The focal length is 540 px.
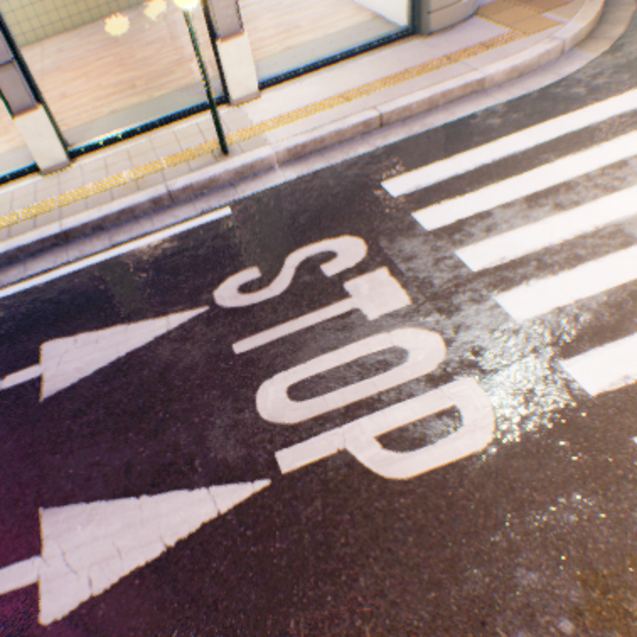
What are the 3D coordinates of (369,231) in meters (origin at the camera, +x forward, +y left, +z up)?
(5.70, -0.48, 0.84)

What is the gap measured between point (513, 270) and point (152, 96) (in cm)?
679

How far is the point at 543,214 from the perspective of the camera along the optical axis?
17.9 ft

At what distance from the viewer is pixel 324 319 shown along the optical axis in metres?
4.85

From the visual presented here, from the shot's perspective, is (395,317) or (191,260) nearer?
(395,317)

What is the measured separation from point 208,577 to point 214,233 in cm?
392

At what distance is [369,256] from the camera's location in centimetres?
540

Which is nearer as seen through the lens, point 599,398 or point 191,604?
point 191,604

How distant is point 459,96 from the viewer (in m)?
7.33

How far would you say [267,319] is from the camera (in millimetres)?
4958

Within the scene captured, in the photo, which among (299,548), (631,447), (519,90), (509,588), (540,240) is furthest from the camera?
(519,90)

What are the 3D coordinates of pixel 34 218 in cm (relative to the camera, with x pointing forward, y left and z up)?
(669, 367, 127)

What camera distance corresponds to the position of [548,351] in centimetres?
425

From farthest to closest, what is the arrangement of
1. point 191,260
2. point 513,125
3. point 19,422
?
point 513,125 > point 191,260 > point 19,422

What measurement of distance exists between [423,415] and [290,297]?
1.79 m

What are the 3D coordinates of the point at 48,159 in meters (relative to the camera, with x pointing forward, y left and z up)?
(7.39, 3.81, 2.20)

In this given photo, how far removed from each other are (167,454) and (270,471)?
85cm

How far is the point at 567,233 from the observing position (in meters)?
5.21

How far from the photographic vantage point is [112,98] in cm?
932

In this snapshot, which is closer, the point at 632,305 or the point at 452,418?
the point at 452,418

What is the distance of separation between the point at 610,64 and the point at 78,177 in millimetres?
6854

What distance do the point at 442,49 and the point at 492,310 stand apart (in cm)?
500

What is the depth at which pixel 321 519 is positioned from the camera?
3.46 m
